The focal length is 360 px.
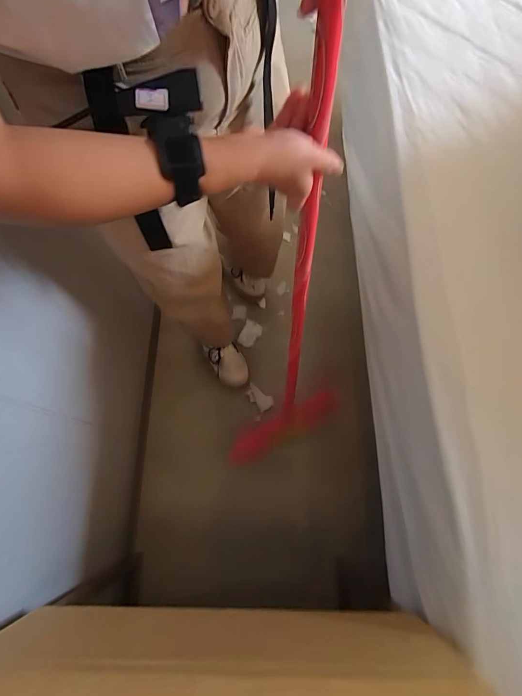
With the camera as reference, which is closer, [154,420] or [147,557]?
[147,557]

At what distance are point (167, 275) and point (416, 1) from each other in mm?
847

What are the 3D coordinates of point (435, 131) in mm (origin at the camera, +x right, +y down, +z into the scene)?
(334, -414, 685)

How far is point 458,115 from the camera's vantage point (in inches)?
27.21

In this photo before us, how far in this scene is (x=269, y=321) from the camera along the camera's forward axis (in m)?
1.164

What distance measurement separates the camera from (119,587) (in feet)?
2.835

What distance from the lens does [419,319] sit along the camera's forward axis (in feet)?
1.848

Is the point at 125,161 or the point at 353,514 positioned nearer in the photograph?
the point at 125,161

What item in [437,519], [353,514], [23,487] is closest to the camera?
[437,519]

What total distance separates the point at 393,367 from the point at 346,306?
17.06 inches

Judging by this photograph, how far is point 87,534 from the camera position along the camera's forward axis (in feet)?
2.394

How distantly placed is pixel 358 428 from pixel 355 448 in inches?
2.38

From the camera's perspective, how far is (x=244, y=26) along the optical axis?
33.5cm

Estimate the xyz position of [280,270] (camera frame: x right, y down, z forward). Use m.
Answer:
(0.066, -0.261, 1.203)

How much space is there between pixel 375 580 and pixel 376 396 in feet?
1.708

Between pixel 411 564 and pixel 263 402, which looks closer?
pixel 411 564

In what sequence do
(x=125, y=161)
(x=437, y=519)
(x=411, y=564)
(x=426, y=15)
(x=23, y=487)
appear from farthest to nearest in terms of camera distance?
(x=426, y=15)
(x=23, y=487)
(x=411, y=564)
(x=437, y=519)
(x=125, y=161)

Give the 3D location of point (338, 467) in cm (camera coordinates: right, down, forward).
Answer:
(23.1, 35.4, 106.5)

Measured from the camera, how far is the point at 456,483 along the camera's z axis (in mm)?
481

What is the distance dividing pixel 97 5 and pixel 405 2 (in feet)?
3.071

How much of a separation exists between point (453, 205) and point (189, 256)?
0.469 metres

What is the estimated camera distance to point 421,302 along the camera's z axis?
567 mm

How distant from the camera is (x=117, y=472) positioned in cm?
85.8
